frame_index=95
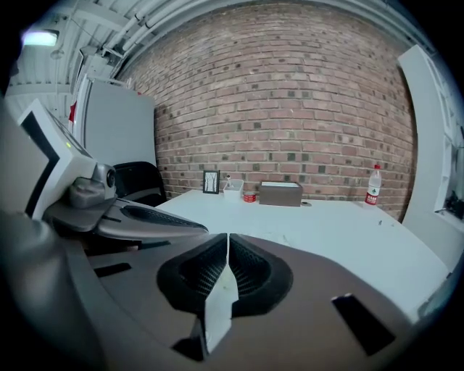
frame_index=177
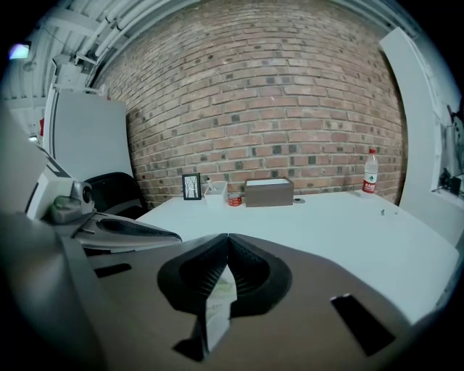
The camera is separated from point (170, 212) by 46.9 cm.
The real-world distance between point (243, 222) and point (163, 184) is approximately 60.2 cm.
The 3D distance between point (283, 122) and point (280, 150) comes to 13.5 cm.
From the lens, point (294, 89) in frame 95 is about 43.2 cm away.
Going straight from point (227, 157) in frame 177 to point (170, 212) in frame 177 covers 38.6 cm.
